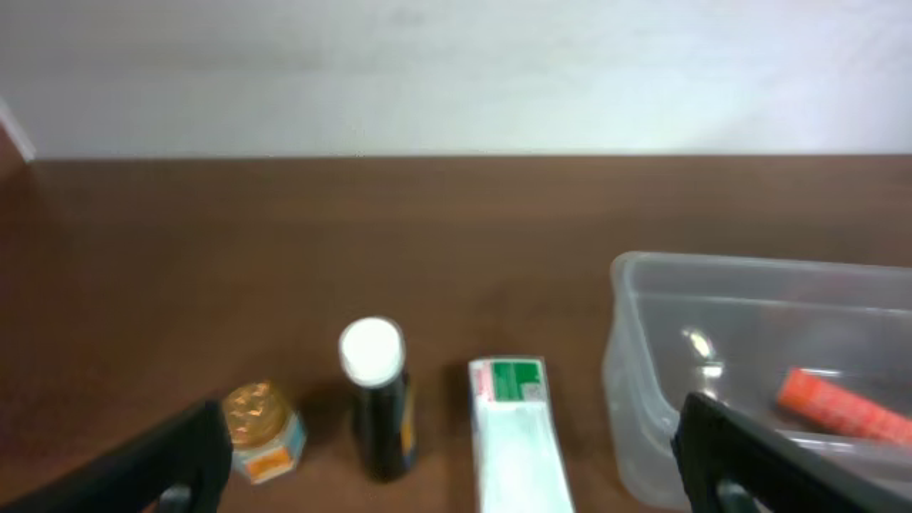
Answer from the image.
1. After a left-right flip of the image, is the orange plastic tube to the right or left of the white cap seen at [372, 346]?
Left.
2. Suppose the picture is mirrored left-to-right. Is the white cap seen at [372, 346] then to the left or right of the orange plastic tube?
Right.
